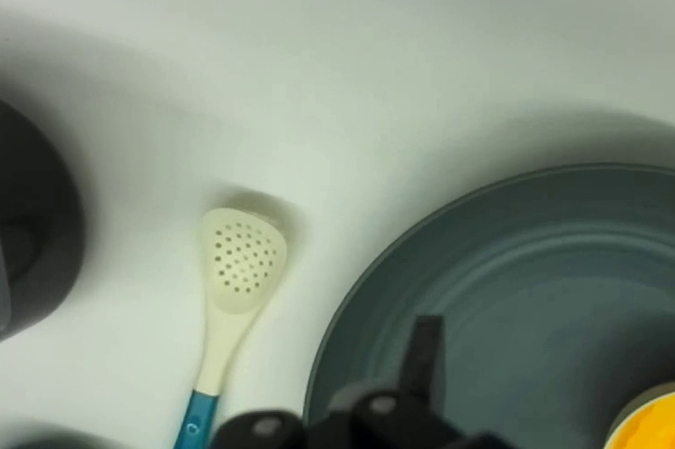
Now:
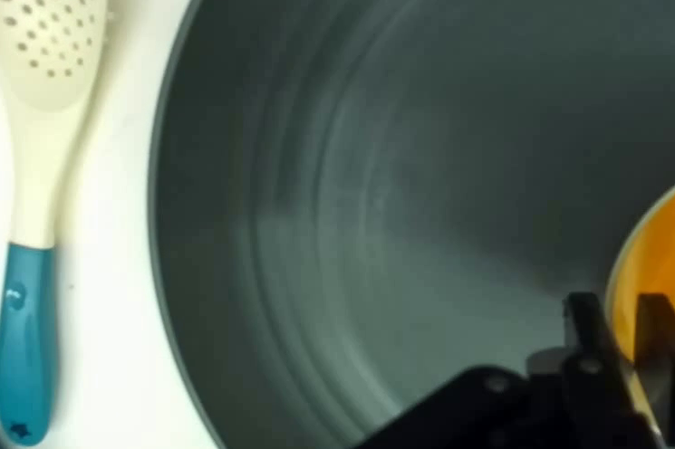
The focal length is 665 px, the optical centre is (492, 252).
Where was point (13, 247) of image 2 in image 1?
[194, 393]
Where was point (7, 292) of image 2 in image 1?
[187, 421]
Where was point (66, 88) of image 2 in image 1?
[245, 299]
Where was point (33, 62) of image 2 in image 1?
[226, 282]
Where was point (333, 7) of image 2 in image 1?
[425, 278]
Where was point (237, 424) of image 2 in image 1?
out of view
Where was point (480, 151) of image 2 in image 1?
[503, 356]
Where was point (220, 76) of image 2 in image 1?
[356, 318]
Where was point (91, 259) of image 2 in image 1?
[240, 400]
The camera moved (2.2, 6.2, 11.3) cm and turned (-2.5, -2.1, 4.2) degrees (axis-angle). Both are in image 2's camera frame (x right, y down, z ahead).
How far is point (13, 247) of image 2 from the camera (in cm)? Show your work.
Same point in image 1: (194, 393)
Lens distortion: small
Corrected for the turn = (194, 393) rotated by (2.5, 2.1, -4.2) degrees = (235, 381)
Parallax in x = 235 - 13 = 222 px
Pixels from centre = 235 - 492 = -257 px
Depth = (focal length × move right - pixels from centre × move ahead) / parallax = (665 × 2.2 - (-257) × 11.3) / 222 = (1463 - (-2904.1)) / 222 = 4367.1 / 222 = 19.7 cm
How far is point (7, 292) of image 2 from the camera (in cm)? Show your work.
Same point in image 1: (187, 421)
Lens distortion: small
Corrected for the turn = (187, 421) rotated by (2.5, 2.1, -4.2) degrees = (231, 408)
Parallax in x = 231 - 7 = 224 px
Pixels from centre = 231 - 492 = -261 px
Depth = (focal length × move right - pixels from centre × move ahead) / parallax = (665 × 2.2 - (-261) × 11.3) / 224 = (1463 - (-2949.3)) / 224 = 4412.3 / 224 = 19.7 cm
